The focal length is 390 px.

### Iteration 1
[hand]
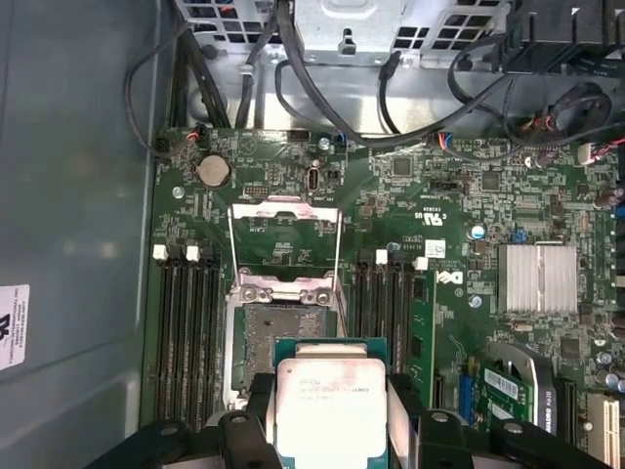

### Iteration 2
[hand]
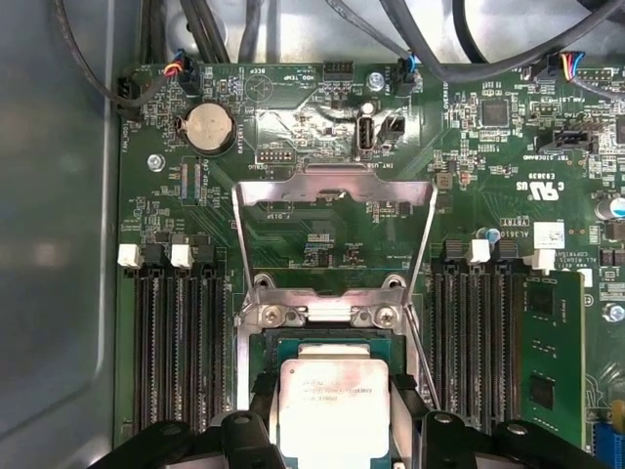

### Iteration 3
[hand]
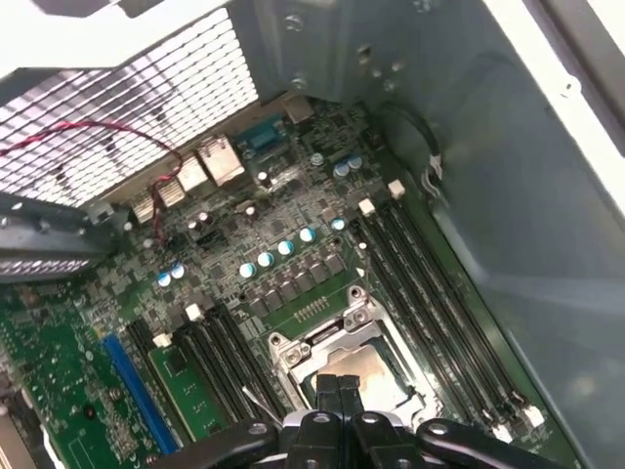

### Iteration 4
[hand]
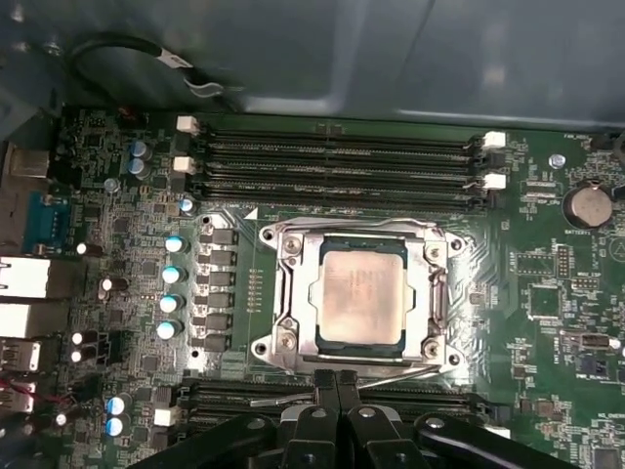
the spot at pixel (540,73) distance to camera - 15.5 cm
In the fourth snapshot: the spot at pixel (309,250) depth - 18.7 cm
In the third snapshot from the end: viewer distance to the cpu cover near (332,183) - 16.5 cm
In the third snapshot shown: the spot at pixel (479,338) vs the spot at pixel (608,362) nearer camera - the spot at pixel (608,362)
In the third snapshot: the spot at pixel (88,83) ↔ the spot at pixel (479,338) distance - 22.9 cm
